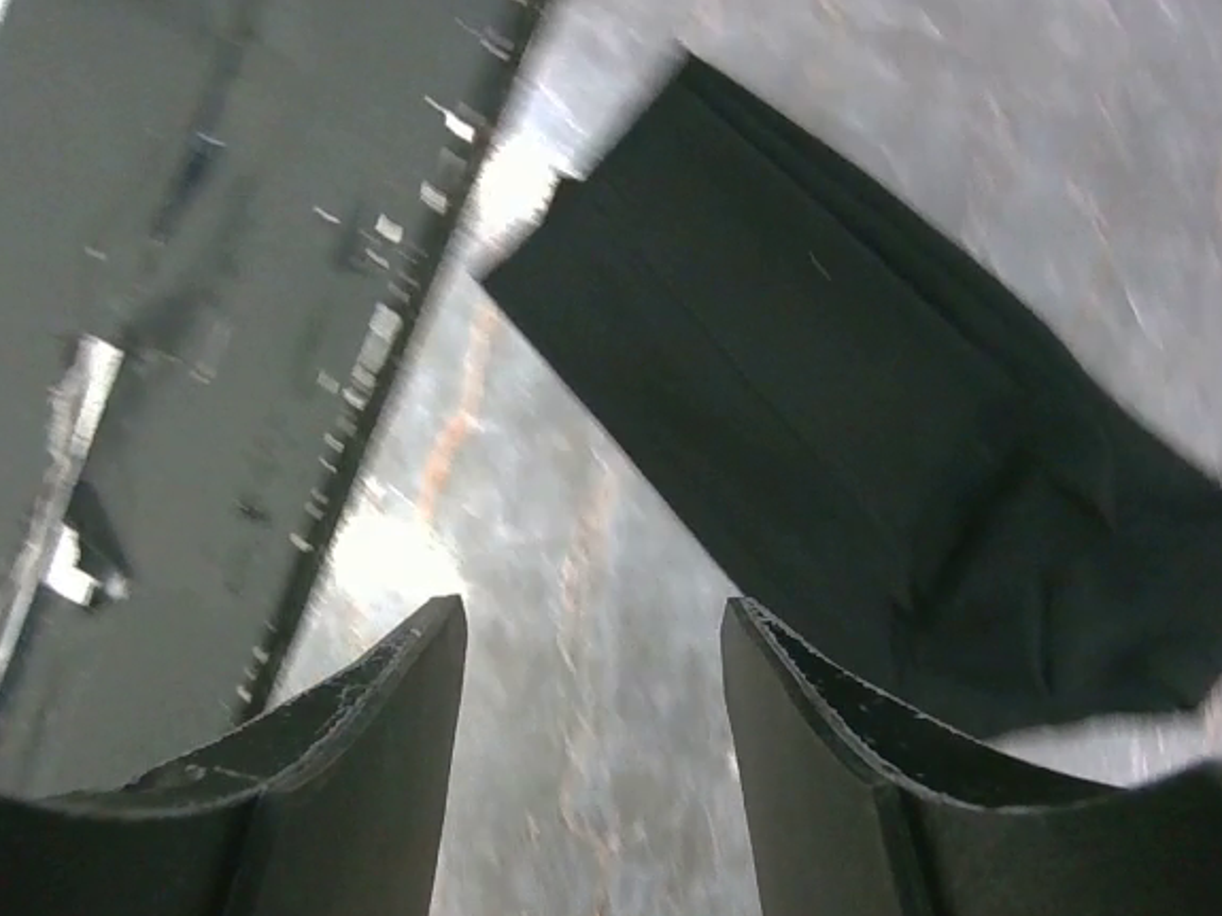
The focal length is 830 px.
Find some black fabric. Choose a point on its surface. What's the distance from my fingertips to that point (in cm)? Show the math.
Where the fingertips would meet: at (593, 620), depth ≈ 14.9 cm
Black fabric: at (893, 458), depth ≈ 22.0 cm
Ahead = object depth − fingertip depth = 22.0 − 14.9 = 7.1 cm
Right of the fingertips ≈ 7.9 cm
Down from the fingertips ≈ -3.3 cm
Total distance = √(ahead² + right² + down²) = √(7.1² + 7.9² + (-3.3)²) = 11.1 cm
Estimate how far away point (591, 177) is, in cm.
21.2
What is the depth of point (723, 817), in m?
0.231
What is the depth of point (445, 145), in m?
0.210
